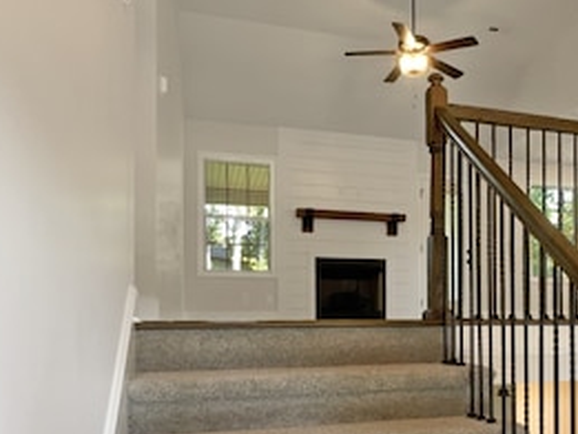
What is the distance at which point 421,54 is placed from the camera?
5100mm

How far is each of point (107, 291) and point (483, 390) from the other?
4.29 feet

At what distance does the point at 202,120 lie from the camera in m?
7.59

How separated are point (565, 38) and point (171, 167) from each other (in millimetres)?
4084

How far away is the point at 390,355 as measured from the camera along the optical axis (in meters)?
2.53

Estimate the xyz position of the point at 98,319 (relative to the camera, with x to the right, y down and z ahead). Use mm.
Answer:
(-494, 289, 1823)

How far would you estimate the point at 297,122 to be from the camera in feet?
25.2

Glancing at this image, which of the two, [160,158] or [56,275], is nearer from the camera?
[56,275]

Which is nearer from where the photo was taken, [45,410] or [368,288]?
[45,410]

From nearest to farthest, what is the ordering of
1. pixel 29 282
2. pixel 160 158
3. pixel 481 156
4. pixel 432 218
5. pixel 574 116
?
1. pixel 29 282
2. pixel 481 156
3. pixel 432 218
4. pixel 160 158
5. pixel 574 116

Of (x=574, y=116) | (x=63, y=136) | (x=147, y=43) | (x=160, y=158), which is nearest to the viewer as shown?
(x=63, y=136)

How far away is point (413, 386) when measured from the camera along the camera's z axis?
7.36 feet

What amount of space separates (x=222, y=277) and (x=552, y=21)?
14.3 feet

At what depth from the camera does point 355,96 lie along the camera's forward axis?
292 inches

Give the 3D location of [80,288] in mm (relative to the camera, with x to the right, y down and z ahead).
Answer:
(-474, 182, 1618)

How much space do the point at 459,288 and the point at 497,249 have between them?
25 cm

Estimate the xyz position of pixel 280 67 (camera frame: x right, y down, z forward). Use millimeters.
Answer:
(-18, -1522, 7127)

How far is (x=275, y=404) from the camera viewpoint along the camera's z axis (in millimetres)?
2187

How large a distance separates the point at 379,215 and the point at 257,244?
1482 mm

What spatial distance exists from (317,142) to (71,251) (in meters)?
6.34

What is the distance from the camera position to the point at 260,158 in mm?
7643

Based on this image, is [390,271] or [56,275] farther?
[390,271]

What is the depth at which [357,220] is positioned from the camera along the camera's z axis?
7.68 m
